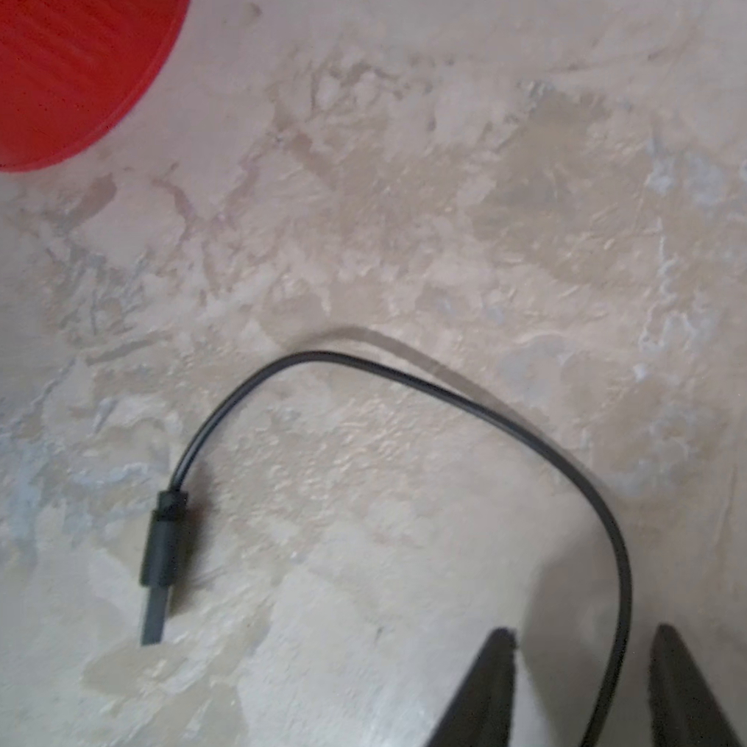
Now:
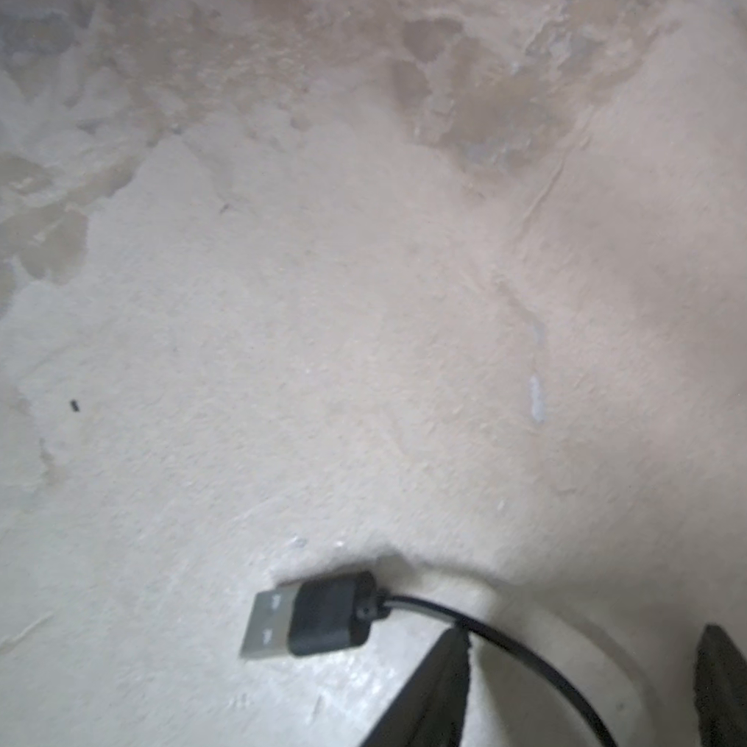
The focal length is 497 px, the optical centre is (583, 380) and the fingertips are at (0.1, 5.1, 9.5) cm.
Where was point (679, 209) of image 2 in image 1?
out of view
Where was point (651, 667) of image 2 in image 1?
out of view
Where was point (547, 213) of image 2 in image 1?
[739, 529]
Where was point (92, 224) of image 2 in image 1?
[243, 695]
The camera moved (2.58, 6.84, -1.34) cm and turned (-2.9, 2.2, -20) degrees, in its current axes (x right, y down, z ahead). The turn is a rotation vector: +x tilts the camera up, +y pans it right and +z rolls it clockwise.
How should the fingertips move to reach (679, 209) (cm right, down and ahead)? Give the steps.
Same point in image 1: out of view, so can't triangulate
Depth by eye ≈ 11.4 cm
Right of the camera ≈ 2.2 cm
Down from the camera ≈ -3.7 cm
From the fingertips = (right, down, depth) - fingertips = (2.2, -3.7, 11.4) - (0.1, 5.1, 9.5) = (2.1, -8.8, 1.9) cm
Is that point where the fingertips would close? no
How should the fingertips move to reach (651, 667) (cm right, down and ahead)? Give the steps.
Same point in image 1: out of view, so can't triangulate
Depth by eye ≈ 10.2 cm
Right of the camera ≈ 1.4 cm
Down from the camera ≈ 5.5 cm
From the fingertips = (right, down, depth) - fingertips = (1.4, 5.5, 10.2) - (0.1, 5.1, 9.5) = (1.3, 0.4, 0.7) cm
Is that point where the fingertips would close? yes
